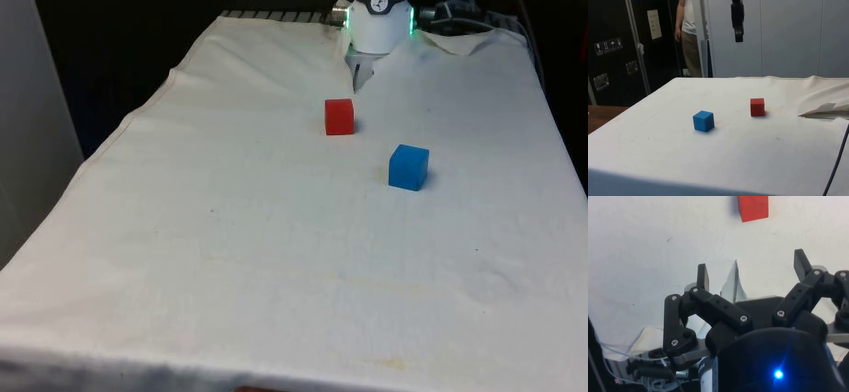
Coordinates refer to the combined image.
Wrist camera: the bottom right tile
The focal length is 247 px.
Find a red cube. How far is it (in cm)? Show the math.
Position in the image: (752, 207)
Endpoints: (739, 209), (768, 208)
Apparent size = sqrt((768 - 739)^2 + (209 - 208)^2) = 29 px
Actual size ≈ 5.3 cm
Depth = focal length * actual size / apparent size = 247 * 5.3 / 29 = 45.1 cm
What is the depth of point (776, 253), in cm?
57.3
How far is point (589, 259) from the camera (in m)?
0.545
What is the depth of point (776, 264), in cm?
59.2
